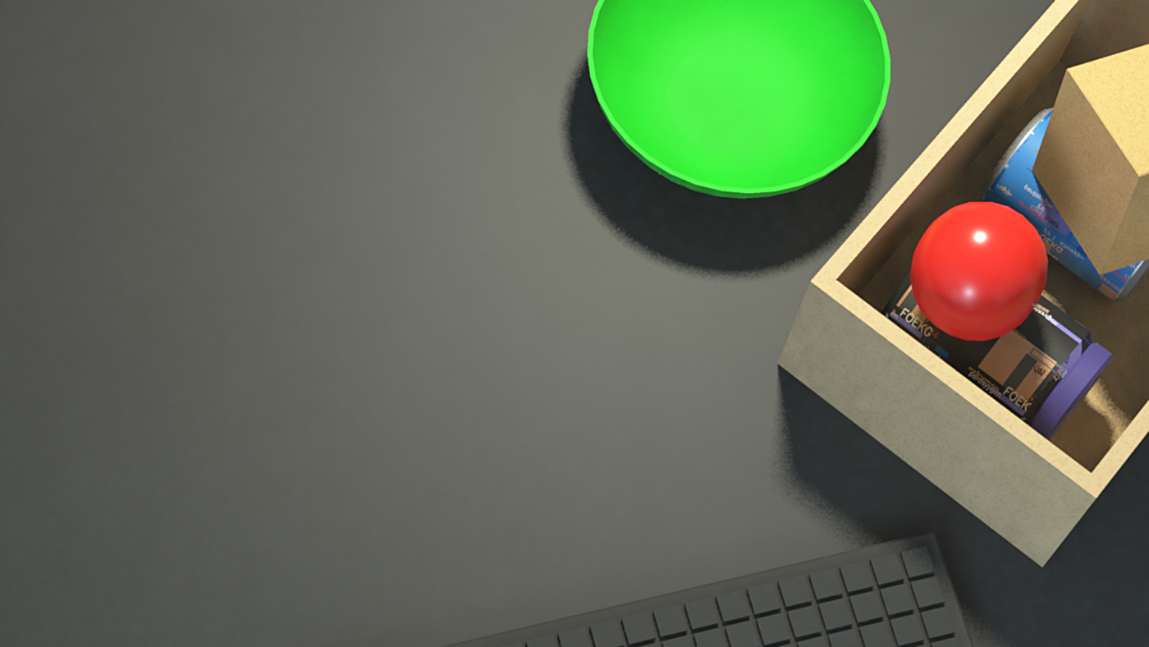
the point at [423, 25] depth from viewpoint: 1.7m
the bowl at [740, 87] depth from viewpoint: 1.7m
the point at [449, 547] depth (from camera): 1.5m
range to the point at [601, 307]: 1.6m
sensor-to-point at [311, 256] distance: 1.6m
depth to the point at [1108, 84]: 1.5m
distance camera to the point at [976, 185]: 1.7m
